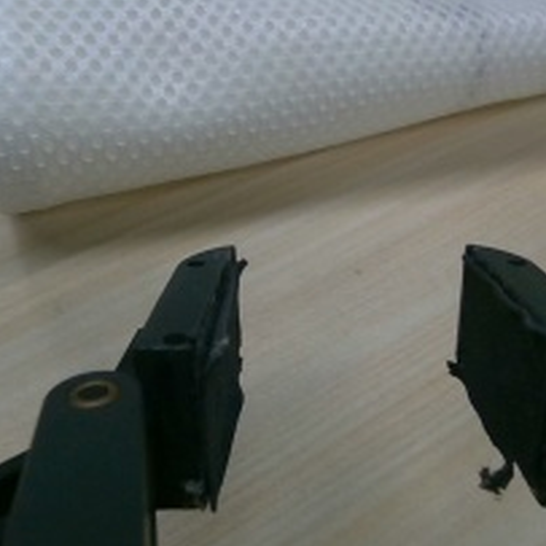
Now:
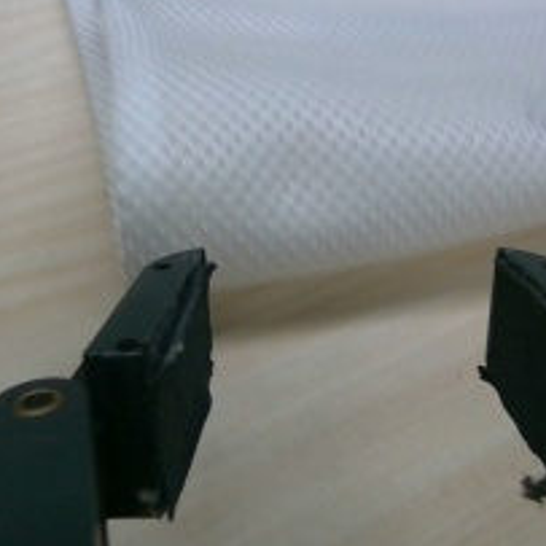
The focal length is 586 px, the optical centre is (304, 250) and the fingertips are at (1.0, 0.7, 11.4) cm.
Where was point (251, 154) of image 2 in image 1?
[116, 46]
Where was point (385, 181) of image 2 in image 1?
[264, 70]
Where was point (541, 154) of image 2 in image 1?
[428, 36]
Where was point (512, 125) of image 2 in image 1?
[396, 7]
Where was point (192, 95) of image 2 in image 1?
out of view
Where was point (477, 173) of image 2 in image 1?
[360, 58]
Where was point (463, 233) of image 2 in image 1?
[355, 128]
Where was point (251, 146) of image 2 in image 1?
[116, 37]
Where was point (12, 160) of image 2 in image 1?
out of view
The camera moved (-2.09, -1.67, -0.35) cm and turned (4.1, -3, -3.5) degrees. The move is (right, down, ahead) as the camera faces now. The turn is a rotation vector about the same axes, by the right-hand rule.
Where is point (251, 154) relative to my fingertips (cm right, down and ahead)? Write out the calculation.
In image 1: (116, 46)
Lens distortion: small
With the camera's turn undone = (116, 46) rotated by (-4.1, 3, 3.5) degrees = (164, 85)
Disparity in x = 164 - 251 = -87 px
Pixels from centre = 164 - 304 = -140 px
Depth = (focal length * move right - pixels from centre * move ahead) / disparity = (586 * (-2.09) - (-140) * (-0.35)) / (-87) = (-1224.74 - 49) / (-87) = -1273.74 / (-87) = 14.6 cm
Right of the camera = (x - centre x) * depth / focal length = (251 - 304) * 14.6 / 586 = -1.3 cm
Down from the camera = (y - centre y) * depth / focal length = (154 - 250) * 14.6 / 586 = -2.4 cm
Offset = (right, down, depth) - fingertips = (-1.3, -2.4, 14.6) - (1.0, 0.7, 11.4) = (-2.3, -3.1, 3.2) cm
Is that point where the fingertips would close? no
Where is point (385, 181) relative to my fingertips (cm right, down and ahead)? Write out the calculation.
In image 1: (264, 70)
Lens distortion: small
With the camera's turn undone = (264, 70) rotated by (-4.1, 3, 3.5) degrees = (305, 114)
Disparity in x = 305 - 385 = -80 px
Pixels from centre = 305 - 304 = 1 px
Depth = (focal length * move right - pixels from centre * move ahead) / disparity = (586 * (-2.09) - 1 * (-0.35)) / (-80) = (-1224.74 - (-0.35)) / (-80) = -1224.39 / (-80) = 15.3 cm
Right of the camera = (x - centre x) * depth / focal length = (385 - 304) * 15.3 / 586 = 2.1 cm
Down from the camera = (y - centre y) * depth / focal length = (181 - 250) * 15.3 / 586 = -1.8 cm
Offset = (right, down, depth) - fingertips = (2.1, -1.8, 15.3) - (1.0, 0.7, 11.4) = (1.1, -2.5, 3.9) cm
Is that point where the fingertips would close? no
